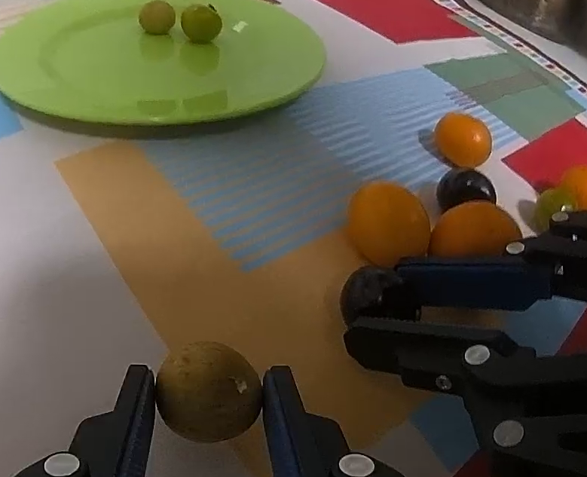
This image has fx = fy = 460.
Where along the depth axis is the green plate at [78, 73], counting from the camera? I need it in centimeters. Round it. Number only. 25
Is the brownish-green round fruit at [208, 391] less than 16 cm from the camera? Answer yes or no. Yes.
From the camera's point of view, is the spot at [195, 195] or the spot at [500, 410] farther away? spot at [195, 195]
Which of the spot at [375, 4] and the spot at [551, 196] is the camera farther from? spot at [375, 4]
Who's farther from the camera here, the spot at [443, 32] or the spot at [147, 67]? spot at [443, 32]
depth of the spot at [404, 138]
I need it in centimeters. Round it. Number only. 27
